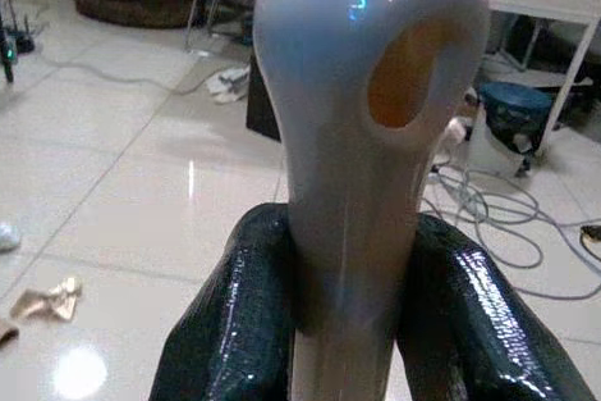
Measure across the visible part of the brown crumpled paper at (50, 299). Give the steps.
Real span ≈ 12.3 cm
Edges: (17, 299), (77, 299)
Span in pixels = 77 - 17 = 60 px
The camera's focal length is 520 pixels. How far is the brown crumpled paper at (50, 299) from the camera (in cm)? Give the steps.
Depth = focal length * real span / span in pixels = 520 * 12.3 / 60 = 106.6 cm
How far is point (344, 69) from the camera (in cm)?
6.2
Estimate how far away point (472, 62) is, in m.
0.07
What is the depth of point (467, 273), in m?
0.07
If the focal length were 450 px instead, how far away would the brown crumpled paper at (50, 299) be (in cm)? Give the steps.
Depth = focal length * real span / span in pixels = 450 * 12.3 / 60 = 92.2 cm
